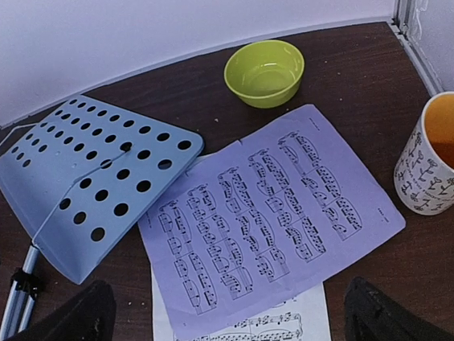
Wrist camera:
To centre the patterned mug in a zoomed-in view, which direction should the view window pan, left or right?

right

With 12 o'clock as straight ahead, which is closer to the direction of the patterned mug for a viewer in front of the camera looking back at it: 9 o'clock or 3 o'clock?

9 o'clock

